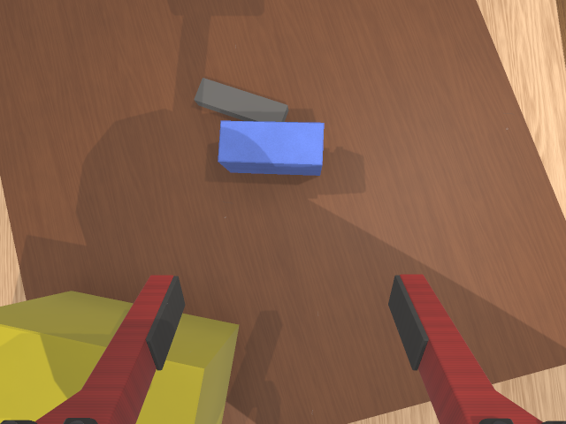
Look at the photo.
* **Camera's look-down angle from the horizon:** 83°
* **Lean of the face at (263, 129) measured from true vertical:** 90°
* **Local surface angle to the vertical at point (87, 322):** 0°
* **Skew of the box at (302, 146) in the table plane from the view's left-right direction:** 3°
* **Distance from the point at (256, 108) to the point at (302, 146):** 62 mm
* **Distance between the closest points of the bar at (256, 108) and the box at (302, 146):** 5 mm
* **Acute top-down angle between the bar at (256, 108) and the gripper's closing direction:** 21°
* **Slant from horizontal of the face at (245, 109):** 0°
